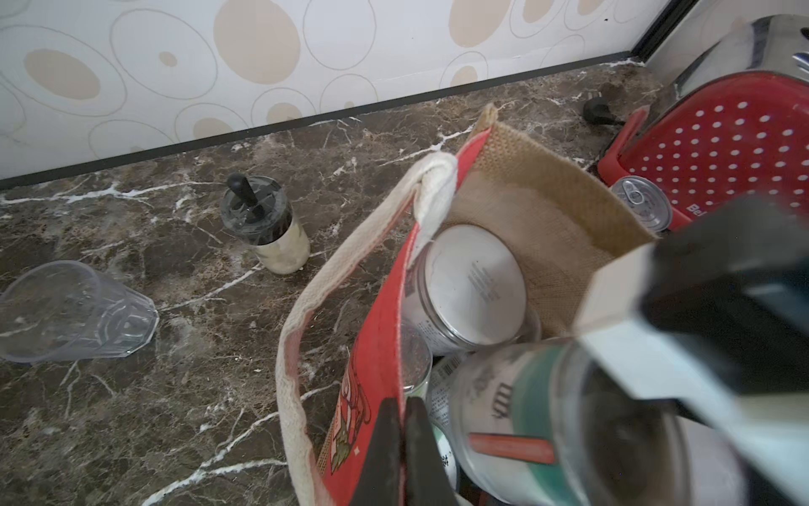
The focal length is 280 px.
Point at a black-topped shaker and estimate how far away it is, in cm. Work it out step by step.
Position in the image: (263, 223)
Endpoints: (245, 243), (287, 197)
Apparent size = sqrt((287 - 245)^2 + (243 - 197)^2) = 62 px
Physical size: about 5.8 cm
Depth = focal length * physical size / apparent size = 280 * 5.8 / 62 = 26.2 cm
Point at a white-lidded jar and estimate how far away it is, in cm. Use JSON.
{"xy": [474, 283], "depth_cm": 19.5}
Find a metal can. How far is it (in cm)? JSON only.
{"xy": [641, 200], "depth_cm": 35.4}
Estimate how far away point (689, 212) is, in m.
0.40
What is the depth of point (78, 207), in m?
0.38
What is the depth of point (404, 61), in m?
0.47
